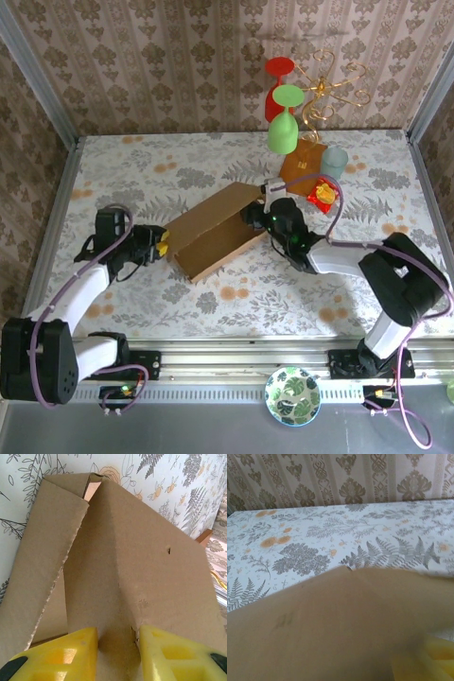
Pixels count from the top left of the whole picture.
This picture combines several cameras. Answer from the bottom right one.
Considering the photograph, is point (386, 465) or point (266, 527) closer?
point (386, 465)

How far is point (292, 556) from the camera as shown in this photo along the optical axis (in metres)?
0.37

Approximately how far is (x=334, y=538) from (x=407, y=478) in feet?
0.67

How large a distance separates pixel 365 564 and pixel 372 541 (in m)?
0.06

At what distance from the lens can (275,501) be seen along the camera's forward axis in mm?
562

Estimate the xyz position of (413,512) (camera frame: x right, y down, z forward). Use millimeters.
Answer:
(149, -114, 381)

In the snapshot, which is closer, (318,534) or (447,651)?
(447,651)

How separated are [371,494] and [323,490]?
0.422 ft

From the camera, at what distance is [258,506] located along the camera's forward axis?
1.979 feet

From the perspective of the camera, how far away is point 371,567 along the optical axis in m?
0.30

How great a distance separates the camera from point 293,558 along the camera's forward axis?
1.204 ft

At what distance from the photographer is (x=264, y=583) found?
0.34m

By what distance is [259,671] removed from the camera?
0.07 metres

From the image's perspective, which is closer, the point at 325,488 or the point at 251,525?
the point at 325,488

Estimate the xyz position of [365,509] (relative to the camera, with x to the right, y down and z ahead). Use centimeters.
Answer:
(5.8, -13.4, 43.0)

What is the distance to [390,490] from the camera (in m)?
0.42

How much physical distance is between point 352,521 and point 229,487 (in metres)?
0.45
